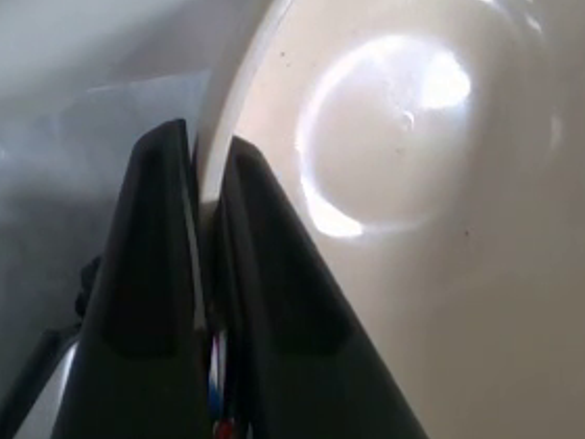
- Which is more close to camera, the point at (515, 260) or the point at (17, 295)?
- the point at (515, 260)
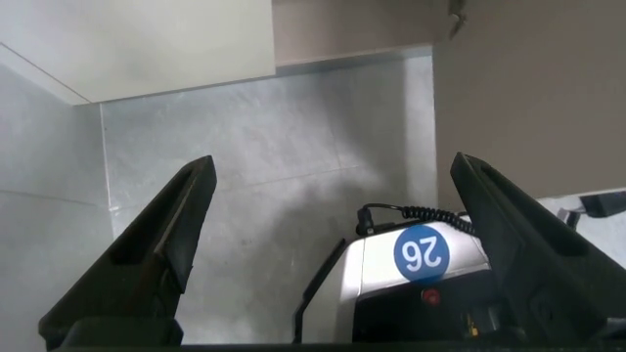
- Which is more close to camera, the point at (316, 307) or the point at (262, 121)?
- the point at (316, 307)
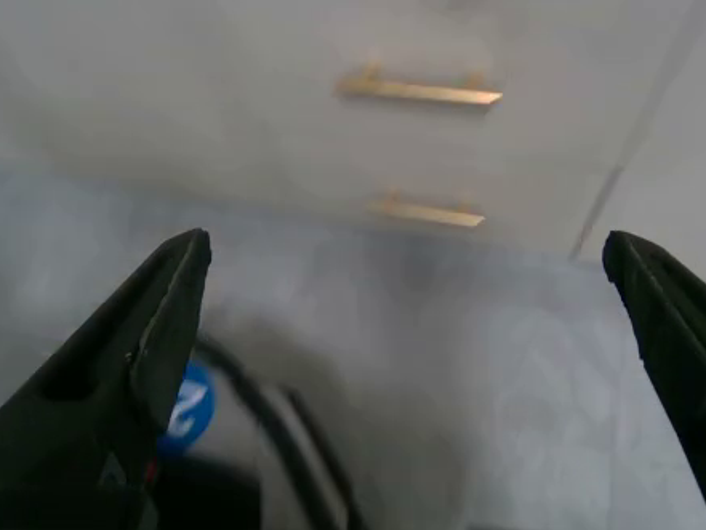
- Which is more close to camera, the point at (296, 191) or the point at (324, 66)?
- the point at (324, 66)
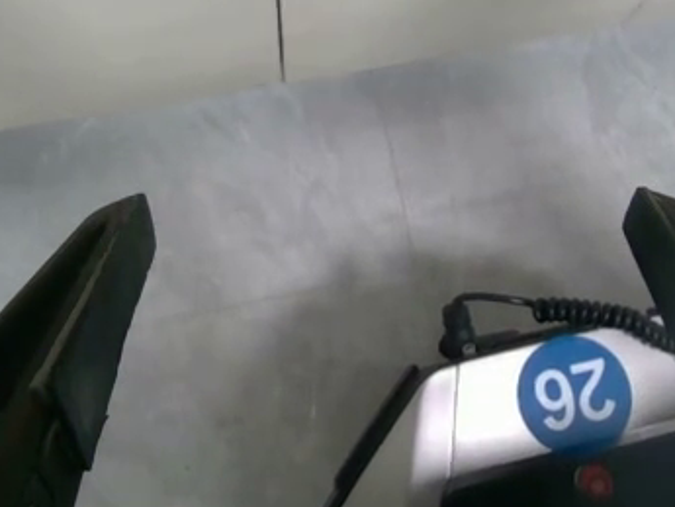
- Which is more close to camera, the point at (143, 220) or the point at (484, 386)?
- the point at (143, 220)
